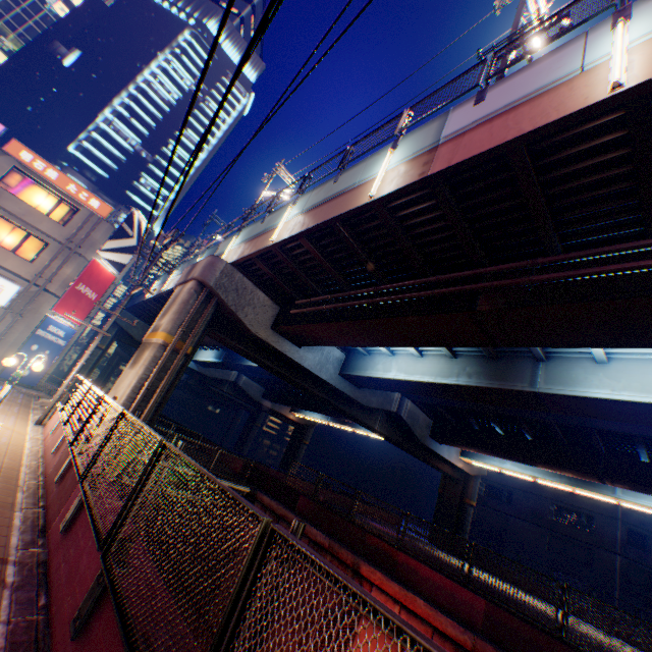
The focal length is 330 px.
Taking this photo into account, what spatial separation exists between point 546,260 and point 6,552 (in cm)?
1140

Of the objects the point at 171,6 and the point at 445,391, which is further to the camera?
the point at 171,6

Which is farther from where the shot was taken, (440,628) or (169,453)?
(440,628)

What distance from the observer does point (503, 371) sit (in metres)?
13.1

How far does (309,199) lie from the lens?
12461mm

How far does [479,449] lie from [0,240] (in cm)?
3391

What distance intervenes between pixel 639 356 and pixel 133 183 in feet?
193

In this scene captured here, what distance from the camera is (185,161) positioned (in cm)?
5391

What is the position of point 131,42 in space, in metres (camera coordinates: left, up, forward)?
(29.41, 43.00, 49.41)

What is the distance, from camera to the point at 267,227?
14.3m

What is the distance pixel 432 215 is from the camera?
347 inches

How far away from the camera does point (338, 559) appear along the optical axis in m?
13.0

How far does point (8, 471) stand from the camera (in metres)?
7.29

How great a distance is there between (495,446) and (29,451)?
2423cm

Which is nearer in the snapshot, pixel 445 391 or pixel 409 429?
pixel 445 391

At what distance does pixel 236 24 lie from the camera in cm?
6819

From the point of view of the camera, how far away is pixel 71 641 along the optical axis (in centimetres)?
317

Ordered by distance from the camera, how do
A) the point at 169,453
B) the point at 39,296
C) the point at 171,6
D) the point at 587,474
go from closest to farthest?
the point at 169,453, the point at 587,474, the point at 39,296, the point at 171,6

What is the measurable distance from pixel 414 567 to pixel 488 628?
2.57 meters

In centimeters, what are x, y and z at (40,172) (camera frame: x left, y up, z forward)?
(1776, 953, 2027)

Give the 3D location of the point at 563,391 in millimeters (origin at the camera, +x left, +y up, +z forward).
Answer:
(-8237, -2275, 11289)

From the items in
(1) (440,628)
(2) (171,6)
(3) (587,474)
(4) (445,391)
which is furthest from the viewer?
(2) (171,6)

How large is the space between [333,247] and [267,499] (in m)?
13.6
